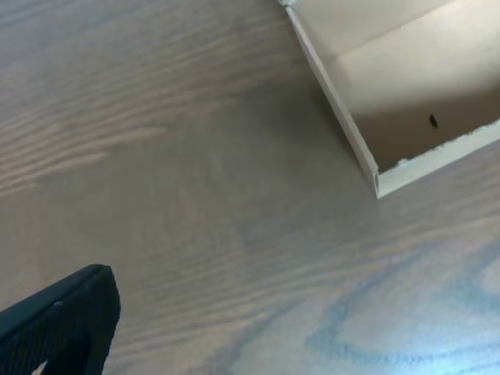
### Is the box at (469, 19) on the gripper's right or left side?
Right

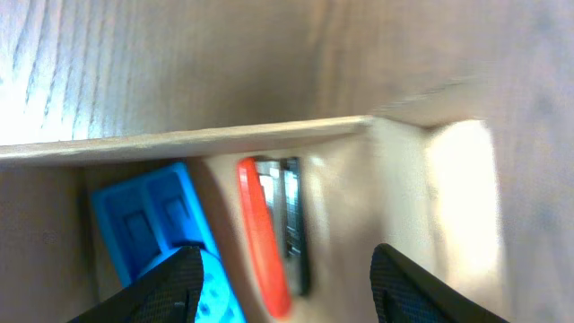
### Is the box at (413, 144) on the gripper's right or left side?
Right

